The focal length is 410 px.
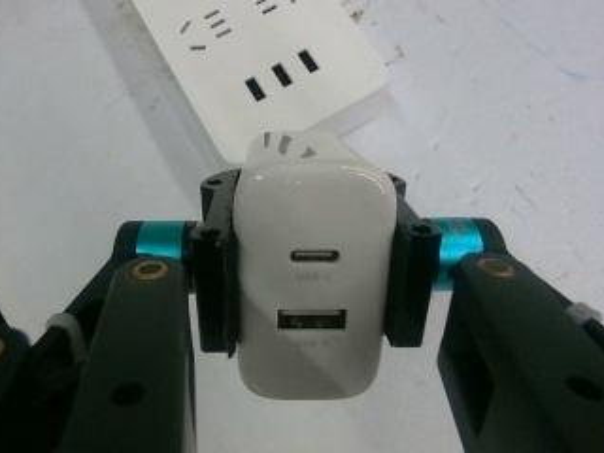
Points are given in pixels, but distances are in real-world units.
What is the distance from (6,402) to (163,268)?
3.3cm

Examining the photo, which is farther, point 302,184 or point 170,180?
point 170,180

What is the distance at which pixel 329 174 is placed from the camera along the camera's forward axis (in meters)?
0.083

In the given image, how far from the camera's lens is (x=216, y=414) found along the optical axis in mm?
181

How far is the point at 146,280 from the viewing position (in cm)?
7.2

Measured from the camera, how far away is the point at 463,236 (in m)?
0.092

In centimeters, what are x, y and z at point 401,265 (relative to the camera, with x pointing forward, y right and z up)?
(8.9, 2.1, -0.8)

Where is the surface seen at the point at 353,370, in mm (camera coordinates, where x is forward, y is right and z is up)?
(97, 12, -34)

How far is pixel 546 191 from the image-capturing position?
209 mm

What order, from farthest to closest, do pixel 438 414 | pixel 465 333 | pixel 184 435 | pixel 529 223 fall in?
pixel 529 223 > pixel 438 414 > pixel 465 333 > pixel 184 435

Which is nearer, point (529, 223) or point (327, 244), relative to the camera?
point (327, 244)

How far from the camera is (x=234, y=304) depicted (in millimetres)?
91

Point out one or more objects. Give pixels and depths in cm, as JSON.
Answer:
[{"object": "white charger", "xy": [310, 284], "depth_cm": 8.9}]

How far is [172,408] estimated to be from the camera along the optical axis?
47mm

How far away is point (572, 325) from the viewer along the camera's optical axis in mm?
64

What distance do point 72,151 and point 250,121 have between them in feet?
0.337

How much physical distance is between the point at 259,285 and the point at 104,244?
14.0cm

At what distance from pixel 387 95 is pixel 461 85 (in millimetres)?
39
